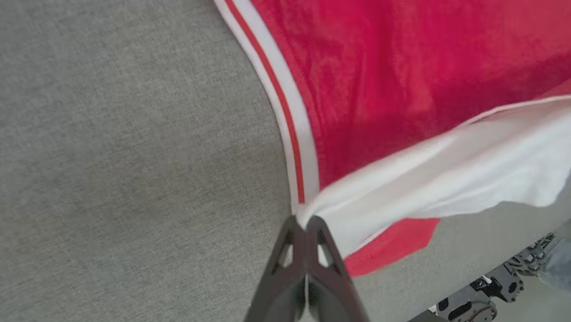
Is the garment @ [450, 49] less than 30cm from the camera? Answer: Yes.
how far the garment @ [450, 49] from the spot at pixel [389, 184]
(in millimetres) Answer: Approx. 120mm.
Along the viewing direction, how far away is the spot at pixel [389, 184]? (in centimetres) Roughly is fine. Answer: Approx. 13cm.
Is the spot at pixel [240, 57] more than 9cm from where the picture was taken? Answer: Yes.
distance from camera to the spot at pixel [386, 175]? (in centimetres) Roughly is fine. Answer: Approx. 13cm.
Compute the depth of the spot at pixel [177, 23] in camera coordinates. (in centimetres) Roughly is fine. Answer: Approx. 16cm.
